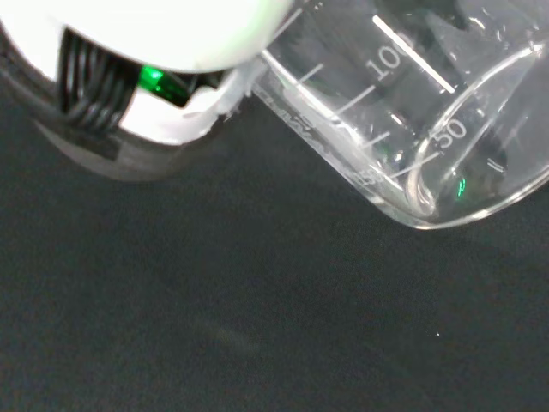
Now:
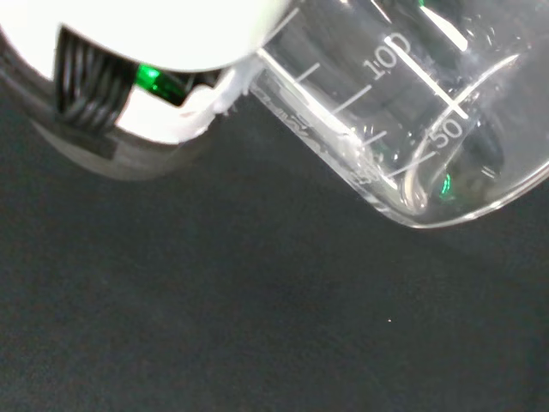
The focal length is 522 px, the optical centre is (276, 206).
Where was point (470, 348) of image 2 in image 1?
[531, 360]
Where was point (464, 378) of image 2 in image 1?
[527, 393]
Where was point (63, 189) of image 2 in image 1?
[95, 219]
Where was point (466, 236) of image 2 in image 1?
[515, 239]
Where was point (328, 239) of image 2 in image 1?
[364, 251]
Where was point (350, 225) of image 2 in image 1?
[386, 235]
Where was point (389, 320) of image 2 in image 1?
[438, 334]
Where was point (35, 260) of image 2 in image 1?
[70, 291]
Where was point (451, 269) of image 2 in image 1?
[502, 275]
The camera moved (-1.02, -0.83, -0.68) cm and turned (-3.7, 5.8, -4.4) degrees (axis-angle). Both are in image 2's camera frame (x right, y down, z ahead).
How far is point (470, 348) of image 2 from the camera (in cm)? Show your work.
In image 1: (531, 360)
Lens distortion: small
With the camera's turn undone = (531, 360) rotated by (3.7, -5.8, 4.4) degrees = (454, 334)
Shift in x = 454 - 470 = -16 px
Pixels from centre = 454 - 276 = 178 px
Depth = (focal length * move right - pixels from centre * move ahead) / shift = (522 * (-1.02) - 178 * (-0.68)) / (-16) = (-532.44 - (-121.04)) / (-16) = -411.4 / (-16) = 25.7 cm
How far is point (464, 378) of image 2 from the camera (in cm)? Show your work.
In image 1: (527, 393)
Lens distortion: small
With the camera's turn undone = (527, 393) rotated by (3.7, -5.8, 4.4) degrees = (448, 365)
Shift in x = 448 - 464 = -16 px
Pixels from centre = 448 - 276 = 172 px
Depth = (focal length * move right - pixels from centre * move ahead) / shift = (522 * (-1.02) - 172 * (-0.68)) / (-16) = (-532.44 - (-116.96)) / (-16) = -415.48 / (-16) = 26.0 cm
